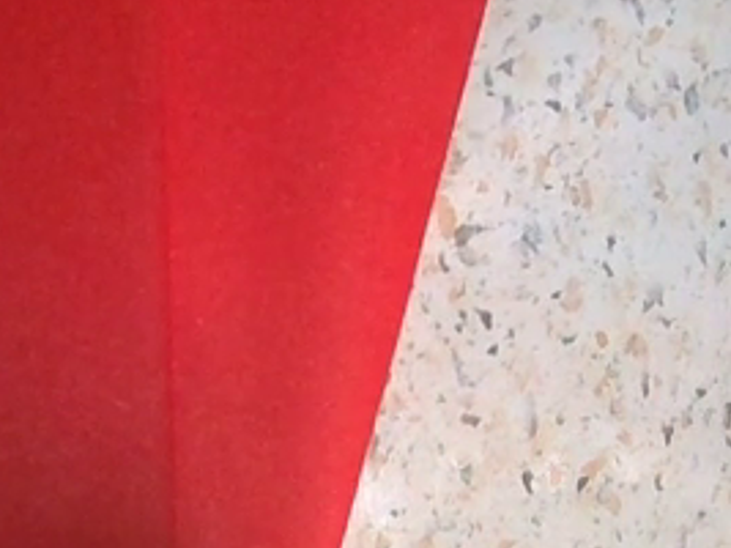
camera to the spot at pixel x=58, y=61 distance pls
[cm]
About 8.4 cm
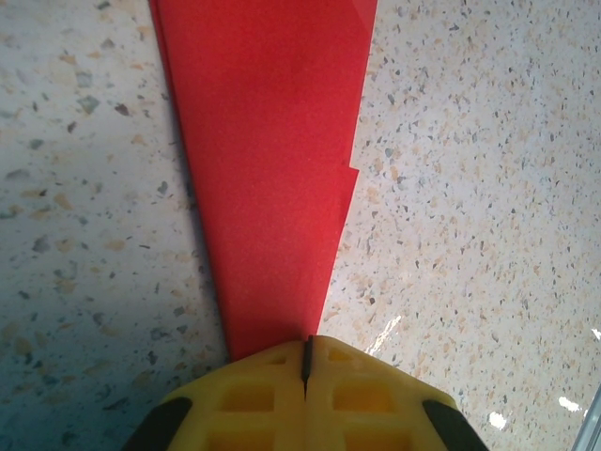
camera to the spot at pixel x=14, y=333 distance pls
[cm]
About 6.3 cm
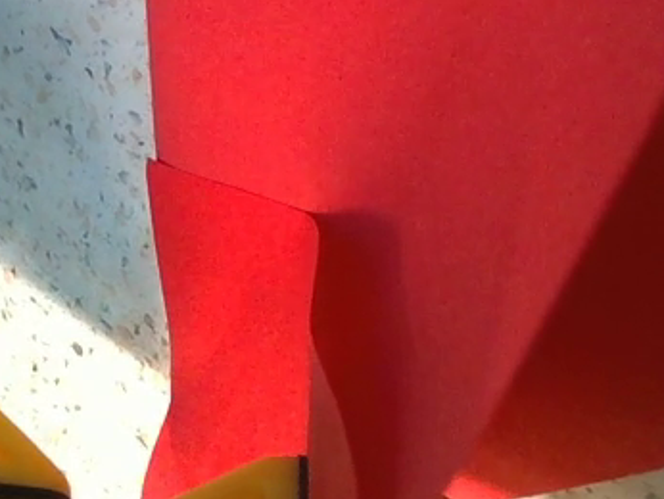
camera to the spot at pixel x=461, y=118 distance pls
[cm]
About 8.4 cm
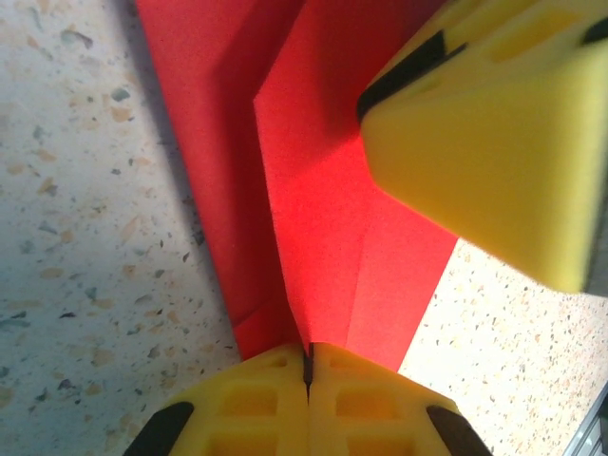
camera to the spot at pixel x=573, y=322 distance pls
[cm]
About 20.6 cm
